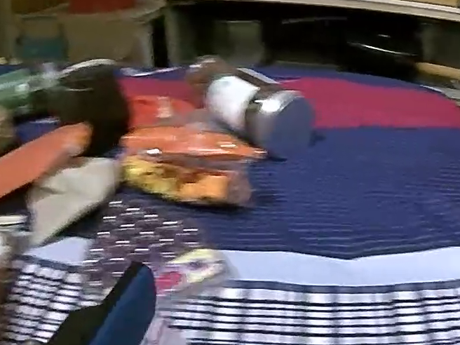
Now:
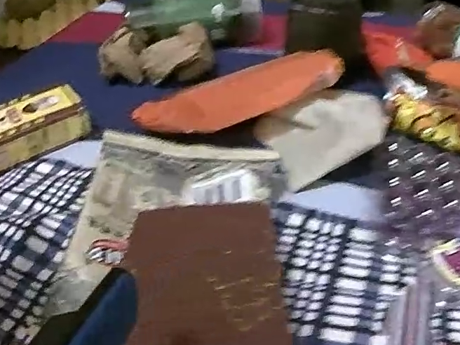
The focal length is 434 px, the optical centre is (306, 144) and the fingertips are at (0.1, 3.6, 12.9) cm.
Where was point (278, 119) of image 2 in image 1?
[38, 187]
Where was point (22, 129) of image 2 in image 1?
out of view
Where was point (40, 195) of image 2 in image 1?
out of view
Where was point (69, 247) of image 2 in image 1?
out of view
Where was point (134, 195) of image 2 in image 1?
out of view
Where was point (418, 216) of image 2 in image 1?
[109, 262]
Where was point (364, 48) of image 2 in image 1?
[125, 111]
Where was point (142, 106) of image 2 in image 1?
out of view
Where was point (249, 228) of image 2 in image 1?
out of view
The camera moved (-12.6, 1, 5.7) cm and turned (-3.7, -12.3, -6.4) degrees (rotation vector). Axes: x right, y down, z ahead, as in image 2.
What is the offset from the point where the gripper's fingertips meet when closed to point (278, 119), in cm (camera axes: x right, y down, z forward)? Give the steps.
Same point in image 1: (38, 187)
Lens distortion: too large to triangulate
Estimated depth ≈ 27.7 cm
Right of the camera = (x − centre x) × depth / focal length = (278 − 306) × 27.7 / 434 = -1.8 cm
Down from the camera = (y − centre y) × depth / focal length = (119 − 144) × 27.7 / 434 = -1.6 cm
Offset = (right, down, depth) − fingertips = (-1.8, -1.6, 27.7) − (0.1, 3.6, 12.9) = (-1.9, -5.2, 14.8) cm
Would closing now pinch that exact spot? no
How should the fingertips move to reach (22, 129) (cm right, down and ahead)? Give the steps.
Same point in image 1: out of view, so can't triangulate
Estimated depth ≈ 24.0 cm
Right of the camera ≈ -18.6 cm
Down from the camera ≈ -1.0 cm
Offset = (right, down, depth) − fingertips = (-18.6, -1.0, 24.0) − (0.1, 3.6, 12.9) = (-18.7, -4.6, 11.1) cm
Would closing now pinch that exact spot? no
